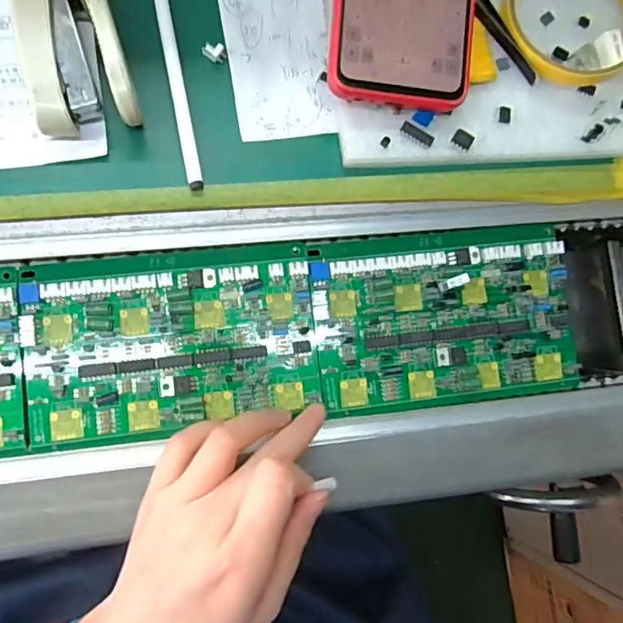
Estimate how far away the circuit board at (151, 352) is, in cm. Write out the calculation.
Edges: (23, 361), (312, 331)
Real size ≈ 15.8 cm
Apparent size = √((312 - 23)² + (361 - 331)²) = 291 px
Focal length ≈ 520 px
Depth = focal length · real size / apparent size = 520 · 15.8 / 291 = 28.2 cm
